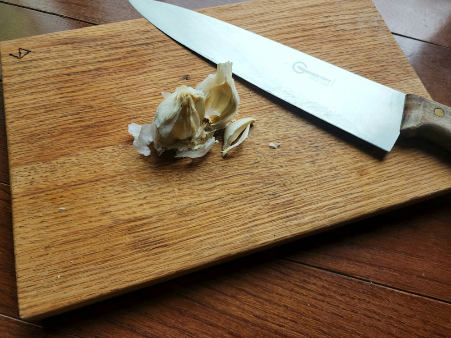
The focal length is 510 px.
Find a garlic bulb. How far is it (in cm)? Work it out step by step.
Location: (190, 117)
Edges: (139, 152), (234, 86)
Apparent span = √((234 − 139)² + (152 − 86)²) = 116 px
Physical span ≈ 6.8 cm
Distance = focal length × physical span ÷ apparent span = 510 × 6.8 ÷ 116 = 29.9 cm
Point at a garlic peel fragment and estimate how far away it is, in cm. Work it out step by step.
Location: (236, 133)
Edges: (222, 156), (250, 117)
Apparent span = √((250 − 222)² + (156 − 117)²) = 48 px
Physical span ≈ 2.9 cm
Distance = focal length × physical span ÷ apparent span = 510 × 2.9 ÷ 48 = 30.8 cm
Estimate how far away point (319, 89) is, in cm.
31.9
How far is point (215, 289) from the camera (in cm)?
28.9
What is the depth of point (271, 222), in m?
0.290
